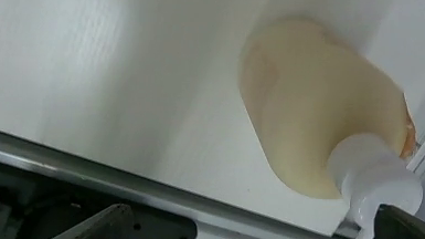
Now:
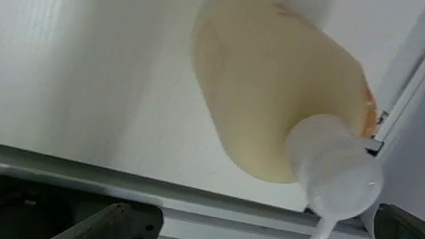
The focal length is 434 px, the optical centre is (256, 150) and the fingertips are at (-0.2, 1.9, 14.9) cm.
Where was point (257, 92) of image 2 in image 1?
[304, 110]
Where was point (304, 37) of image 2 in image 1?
[349, 62]
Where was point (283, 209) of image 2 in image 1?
[313, 232]
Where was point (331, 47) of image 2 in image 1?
[375, 72]
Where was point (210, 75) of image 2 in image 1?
[256, 95]
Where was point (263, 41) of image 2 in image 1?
[311, 64]
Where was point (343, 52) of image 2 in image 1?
[386, 78]
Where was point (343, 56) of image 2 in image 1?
[386, 81]
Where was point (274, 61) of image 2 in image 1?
[322, 82]
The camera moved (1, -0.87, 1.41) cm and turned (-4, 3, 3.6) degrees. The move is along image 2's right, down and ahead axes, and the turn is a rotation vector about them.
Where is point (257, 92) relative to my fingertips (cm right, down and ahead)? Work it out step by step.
Same point in image 1: (304, 110)
Lens distortion: small
Corrected for the turn = (304, 110) rotated by (4, -3, -3.6) degrees = (278, 77)
Disparity in x = 278 - 257 = 21 px
Pixels from centre = 278 - 256 = 22 px
Depth = (focal length × move right - pixels from centre × move ahead) / disparity = (434 × 1 - 22 × 1.41) / 21 = (434 - 31.02) / 21 = 402.98 / 21 = 19.2 cm
Right of the camera = (x - centre x) × depth / focal length = (257 - 256) × 19.2 / 434 = 0.0 cm
Down from the camera = (y - centre y) × depth / focal length = (92 - 150) × 19.2 / 434 = -2.6 cm
From the fingertips = (right, down, depth) - fingertips = (0.0, -2.6, 19.2) - (-0.2, 1.9, 14.9) = (0.2, -4.5, 4.3) cm
Between the fingers? no
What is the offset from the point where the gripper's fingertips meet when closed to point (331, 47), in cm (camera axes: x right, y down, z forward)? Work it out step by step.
Same point in image 1: (375, 72)
Lens distortion: small
Corrected for the turn = (375, 72) rotated by (4, -3, -3.6) degrees = (346, 35)
Disparity in x = 346 - 331 = 15 px
Pixels from centre = 346 - 256 = 90 px
Depth = (focal length × move right - pixels from centre × move ahead) / disparity = (434 × 1 - 90 × 1.41) / 15 = (434 - 126.9) / 15 = 307.1 / 15 = 20.5 cm
Right of the camera = (x - centre x) × depth / focal length = (331 - 256) × 20.5 / 434 = 3.5 cm
Down from the camera = (y - centre y) × depth / focal length = (47 - 150) × 20.5 / 434 = -4.9 cm
From the fingertips = (right, down, depth) - fingertips = (3.5, -4.9, 20.5) - (-0.2, 1.9, 14.9) = (3.7, -6.8, 5.6) cm
Between the fingers? no
